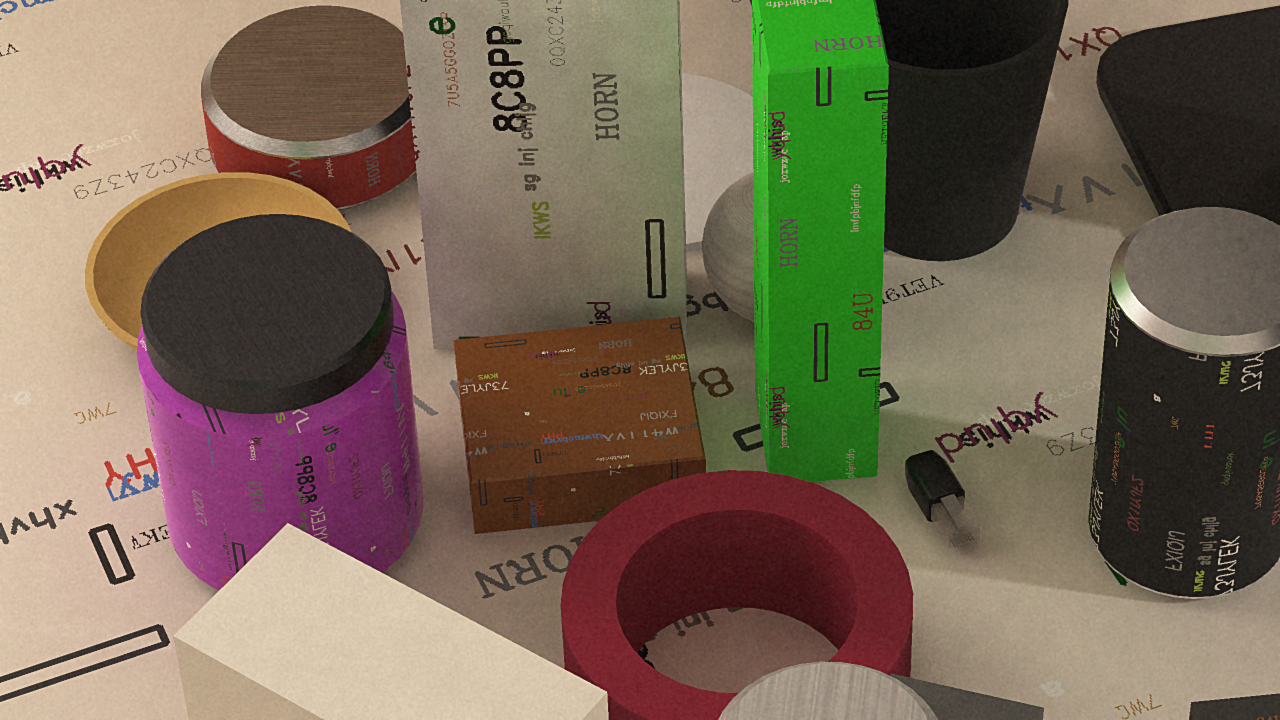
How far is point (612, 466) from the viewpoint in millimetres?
1207

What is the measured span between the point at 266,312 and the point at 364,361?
3.6 centimetres

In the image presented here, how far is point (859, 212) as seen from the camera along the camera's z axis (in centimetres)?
114.7

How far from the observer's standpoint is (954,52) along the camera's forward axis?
1.320 metres

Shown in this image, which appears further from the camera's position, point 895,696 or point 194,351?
point 194,351

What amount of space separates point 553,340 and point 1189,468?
0.232 meters

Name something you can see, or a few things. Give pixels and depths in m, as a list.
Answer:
- cup [962,118]: 1.248 m

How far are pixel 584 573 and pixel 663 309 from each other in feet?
0.500

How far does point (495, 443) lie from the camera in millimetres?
1216

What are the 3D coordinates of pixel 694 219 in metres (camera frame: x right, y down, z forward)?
(0.020, -0.051, 1.323)

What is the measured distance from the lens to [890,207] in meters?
1.295

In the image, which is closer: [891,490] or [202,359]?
[202,359]

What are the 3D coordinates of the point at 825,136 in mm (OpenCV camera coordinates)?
(58, -69, 1122)

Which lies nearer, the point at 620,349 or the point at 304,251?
the point at 304,251

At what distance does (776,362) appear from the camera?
3.909 ft

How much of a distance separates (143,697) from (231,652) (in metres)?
0.092

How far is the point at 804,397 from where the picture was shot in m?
1.204

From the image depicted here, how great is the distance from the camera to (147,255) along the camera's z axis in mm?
1310
